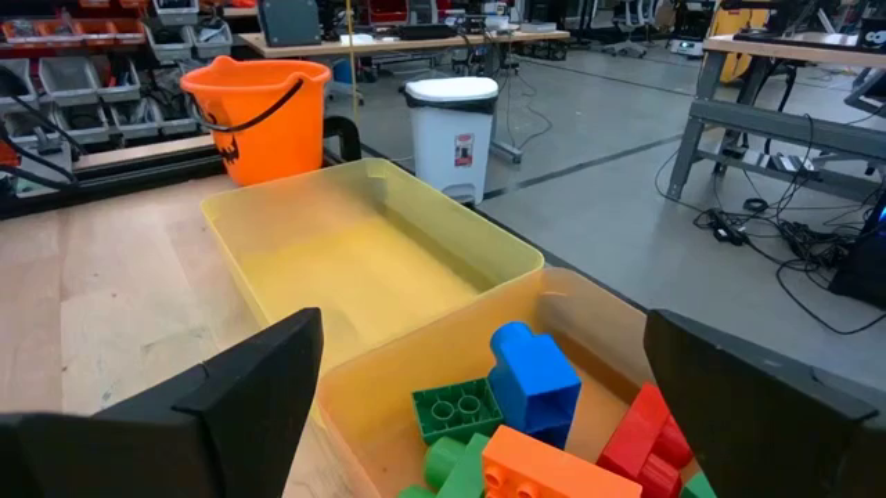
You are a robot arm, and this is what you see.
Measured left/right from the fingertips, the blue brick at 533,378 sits 1.4 inches right.
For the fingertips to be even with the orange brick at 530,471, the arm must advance 2.0 inches.
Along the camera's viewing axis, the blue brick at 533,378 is 9.1 inches out.
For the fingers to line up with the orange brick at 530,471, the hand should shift 1.0 inches right.
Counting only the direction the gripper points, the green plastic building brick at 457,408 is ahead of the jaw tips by 5.0 inches.
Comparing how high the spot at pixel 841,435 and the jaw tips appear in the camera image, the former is lower.
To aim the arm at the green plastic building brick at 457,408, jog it 0.1 inches left and 5.2 inches down.
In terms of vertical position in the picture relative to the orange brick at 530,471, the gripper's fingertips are further up.
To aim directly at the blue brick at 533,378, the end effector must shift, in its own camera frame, down.
